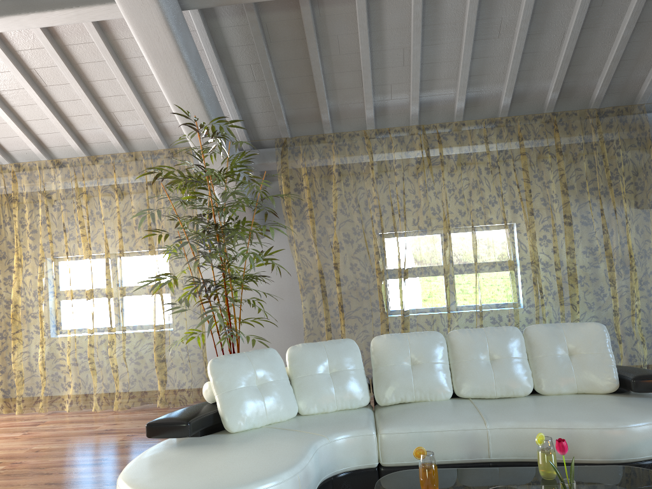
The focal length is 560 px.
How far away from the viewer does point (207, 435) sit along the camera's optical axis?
10.1 ft

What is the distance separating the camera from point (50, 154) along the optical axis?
19.5 ft

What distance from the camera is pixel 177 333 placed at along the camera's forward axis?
41.5ft

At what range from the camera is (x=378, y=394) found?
3.43 m

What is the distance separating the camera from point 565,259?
10198 millimetres

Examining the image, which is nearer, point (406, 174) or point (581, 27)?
point (581, 27)

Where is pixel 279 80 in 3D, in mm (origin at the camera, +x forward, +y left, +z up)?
(5083, 416, 1476)

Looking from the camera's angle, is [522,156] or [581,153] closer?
[581,153]

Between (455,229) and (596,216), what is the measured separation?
8.37 feet

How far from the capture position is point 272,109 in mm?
5405

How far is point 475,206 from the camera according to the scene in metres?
10.9

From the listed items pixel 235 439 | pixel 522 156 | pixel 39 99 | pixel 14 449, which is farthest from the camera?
pixel 522 156

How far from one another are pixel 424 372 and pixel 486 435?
575mm

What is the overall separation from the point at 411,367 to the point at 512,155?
332 inches

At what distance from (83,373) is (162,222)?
4483 mm

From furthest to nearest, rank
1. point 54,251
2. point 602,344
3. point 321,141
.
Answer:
point 54,251, point 321,141, point 602,344

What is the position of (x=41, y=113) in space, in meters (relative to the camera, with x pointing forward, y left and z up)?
(5.39, 2.72, 1.25)

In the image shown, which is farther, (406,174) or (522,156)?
(522,156)

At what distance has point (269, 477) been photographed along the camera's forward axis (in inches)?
94.6

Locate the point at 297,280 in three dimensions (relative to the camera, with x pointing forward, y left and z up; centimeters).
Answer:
(637, 33, -41)

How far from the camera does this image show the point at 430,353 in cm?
349

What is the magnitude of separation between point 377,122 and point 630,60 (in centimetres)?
229

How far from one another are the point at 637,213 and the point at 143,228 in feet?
34.4
